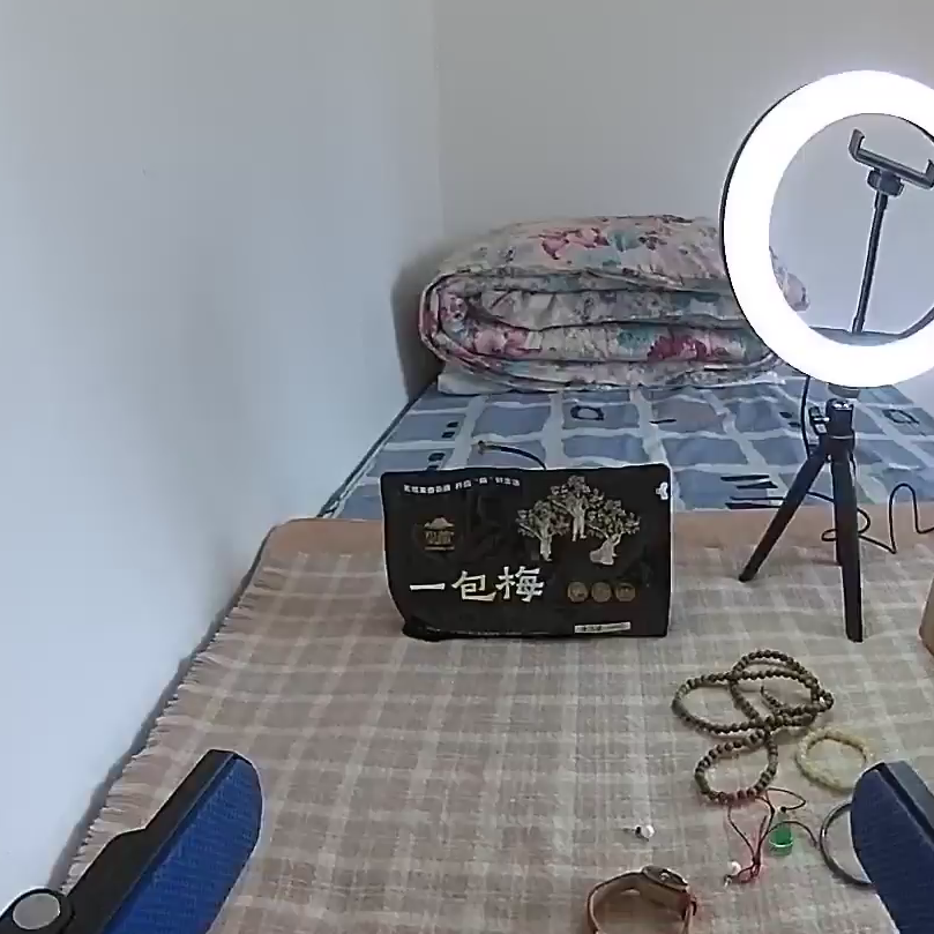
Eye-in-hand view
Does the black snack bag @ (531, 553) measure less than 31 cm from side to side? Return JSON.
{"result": true}
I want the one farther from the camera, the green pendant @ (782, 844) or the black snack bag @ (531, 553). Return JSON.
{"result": "black snack bag"}
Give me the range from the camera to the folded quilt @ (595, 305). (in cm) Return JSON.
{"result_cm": 128.3}
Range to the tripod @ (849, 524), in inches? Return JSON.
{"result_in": 22.8}
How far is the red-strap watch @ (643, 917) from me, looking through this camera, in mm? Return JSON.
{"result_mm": 358}
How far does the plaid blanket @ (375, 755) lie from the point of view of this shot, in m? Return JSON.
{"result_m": 0.480}
